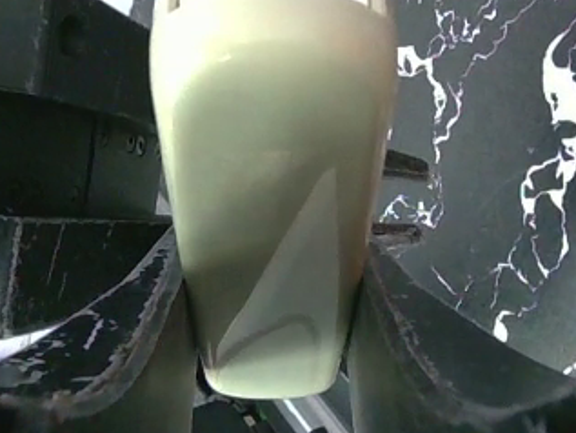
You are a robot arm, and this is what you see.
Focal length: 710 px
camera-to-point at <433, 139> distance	304 millimeters
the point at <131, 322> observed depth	95 millimeters
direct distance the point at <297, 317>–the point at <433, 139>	201 millimeters
